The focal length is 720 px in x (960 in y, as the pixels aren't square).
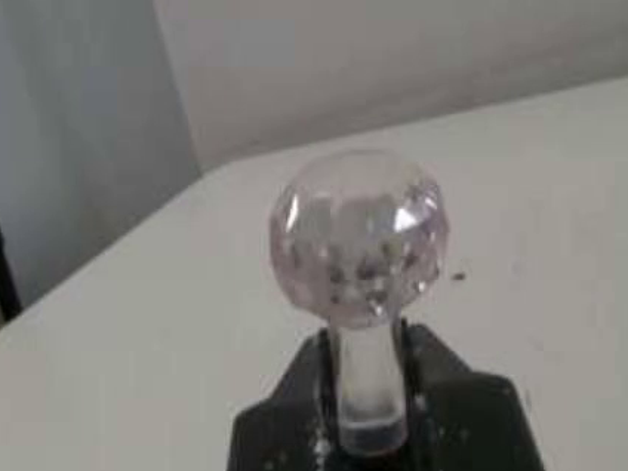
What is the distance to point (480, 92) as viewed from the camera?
0.53 metres

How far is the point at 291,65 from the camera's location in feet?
2.08

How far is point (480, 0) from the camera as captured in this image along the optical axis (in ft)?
1.67

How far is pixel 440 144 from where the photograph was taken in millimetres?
482

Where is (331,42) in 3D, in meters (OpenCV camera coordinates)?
(0.014, -0.119, 0.600)

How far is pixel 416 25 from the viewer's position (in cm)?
54.5

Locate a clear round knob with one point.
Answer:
[357, 234]

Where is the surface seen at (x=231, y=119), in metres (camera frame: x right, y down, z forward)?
(-0.079, -0.083, 0.697)

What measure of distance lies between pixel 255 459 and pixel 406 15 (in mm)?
480

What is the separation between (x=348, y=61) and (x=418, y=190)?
0.50 m

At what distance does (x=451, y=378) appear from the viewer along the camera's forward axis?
0.11m

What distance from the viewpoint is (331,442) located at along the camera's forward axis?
0.329 feet

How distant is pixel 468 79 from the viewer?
530mm
